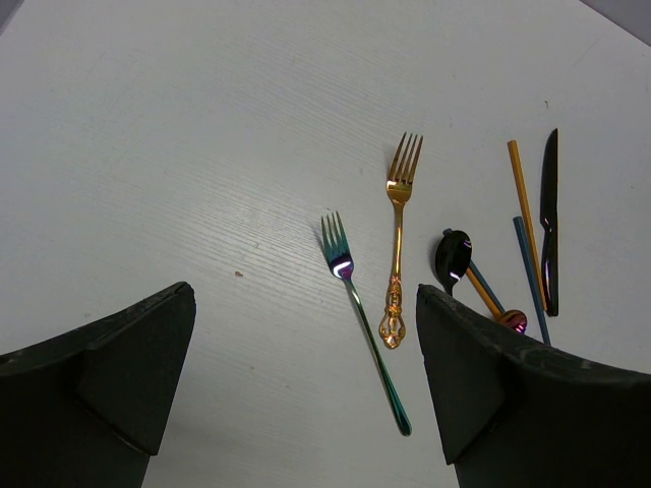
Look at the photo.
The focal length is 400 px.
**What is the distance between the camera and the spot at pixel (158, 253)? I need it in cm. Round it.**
Roughly 33 centimetres.

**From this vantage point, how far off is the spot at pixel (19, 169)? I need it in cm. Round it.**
It's 31 centimetres away.

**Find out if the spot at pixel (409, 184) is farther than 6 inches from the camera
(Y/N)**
Y

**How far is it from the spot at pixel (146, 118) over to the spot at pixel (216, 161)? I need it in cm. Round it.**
Straight line: 7 centimetres.

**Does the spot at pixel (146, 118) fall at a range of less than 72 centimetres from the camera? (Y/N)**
Y

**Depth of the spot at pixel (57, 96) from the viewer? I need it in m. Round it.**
Depth: 0.32 metres.

